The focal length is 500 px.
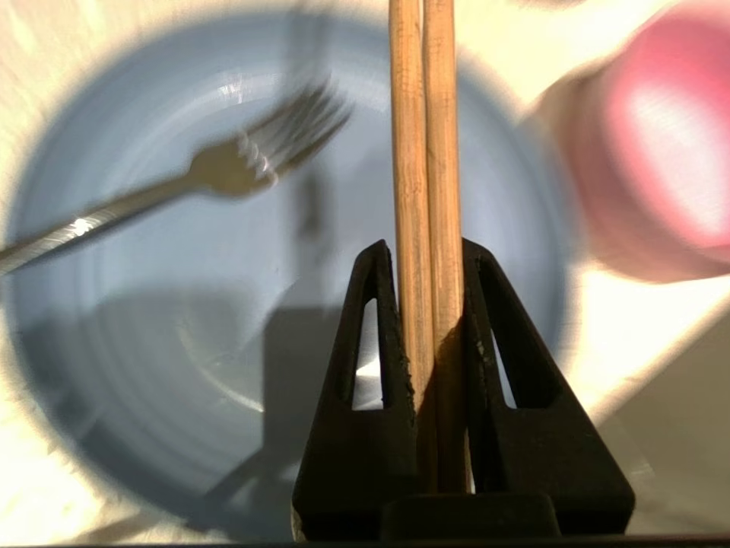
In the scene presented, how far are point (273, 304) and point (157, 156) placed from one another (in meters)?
0.069

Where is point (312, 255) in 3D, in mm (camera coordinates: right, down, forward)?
(-20, -7, 187)

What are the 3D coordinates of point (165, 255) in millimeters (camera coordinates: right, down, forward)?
(-71, -6, 179)

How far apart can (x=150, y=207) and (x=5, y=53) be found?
85 mm

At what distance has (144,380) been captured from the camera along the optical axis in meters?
0.166

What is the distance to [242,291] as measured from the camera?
7.12 inches

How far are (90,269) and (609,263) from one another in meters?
0.200

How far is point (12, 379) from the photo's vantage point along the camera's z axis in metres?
0.168

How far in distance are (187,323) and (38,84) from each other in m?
0.109

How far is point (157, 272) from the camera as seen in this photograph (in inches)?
6.96

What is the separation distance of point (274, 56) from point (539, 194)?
11.7cm

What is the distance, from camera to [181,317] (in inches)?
6.85

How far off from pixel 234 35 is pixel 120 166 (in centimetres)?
6.6

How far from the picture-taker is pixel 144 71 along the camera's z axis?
182 millimetres

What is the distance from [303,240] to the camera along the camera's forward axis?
0.618 feet

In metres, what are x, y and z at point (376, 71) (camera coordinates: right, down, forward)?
(0.005, -0.083, 0.203)

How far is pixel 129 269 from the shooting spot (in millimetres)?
175

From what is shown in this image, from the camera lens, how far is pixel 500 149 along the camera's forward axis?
0.197 meters
